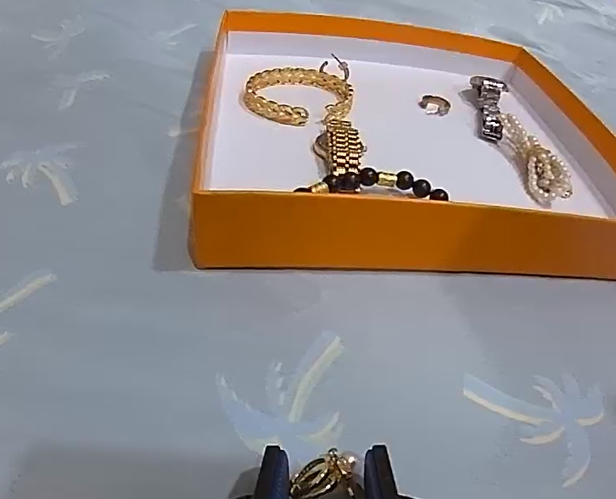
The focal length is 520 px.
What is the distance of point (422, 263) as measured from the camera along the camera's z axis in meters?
0.185

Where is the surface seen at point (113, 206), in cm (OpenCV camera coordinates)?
(-7.8, -1.9, 20.0)

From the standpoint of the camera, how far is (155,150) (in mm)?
233

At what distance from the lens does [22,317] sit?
154 millimetres

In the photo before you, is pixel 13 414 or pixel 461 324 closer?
pixel 13 414

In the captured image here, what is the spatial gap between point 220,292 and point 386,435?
0.072m

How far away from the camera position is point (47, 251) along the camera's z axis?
0.585 feet

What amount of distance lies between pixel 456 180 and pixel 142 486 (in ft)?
0.628

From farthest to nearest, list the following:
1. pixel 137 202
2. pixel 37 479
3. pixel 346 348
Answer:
pixel 137 202
pixel 346 348
pixel 37 479

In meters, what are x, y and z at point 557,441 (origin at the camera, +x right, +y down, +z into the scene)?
(0.077, 0.057, 0.139)

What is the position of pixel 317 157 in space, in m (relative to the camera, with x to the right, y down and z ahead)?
(0.004, -0.043, 0.240)

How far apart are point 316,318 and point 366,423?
0.040 m

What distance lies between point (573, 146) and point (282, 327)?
0.723 feet

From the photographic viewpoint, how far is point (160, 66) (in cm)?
30.4

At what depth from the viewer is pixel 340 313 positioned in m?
0.170

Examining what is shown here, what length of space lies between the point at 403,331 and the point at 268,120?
0.142 metres

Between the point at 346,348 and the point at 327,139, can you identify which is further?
the point at 327,139

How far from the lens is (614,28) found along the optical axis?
44.7cm

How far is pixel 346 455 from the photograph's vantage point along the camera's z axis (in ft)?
0.426

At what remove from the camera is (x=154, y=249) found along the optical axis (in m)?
0.183

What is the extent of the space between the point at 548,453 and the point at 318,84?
23.6cm

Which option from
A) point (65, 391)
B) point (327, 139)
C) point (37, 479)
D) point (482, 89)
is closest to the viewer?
point (37, 479)

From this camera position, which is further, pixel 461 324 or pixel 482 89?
pixel 482 89
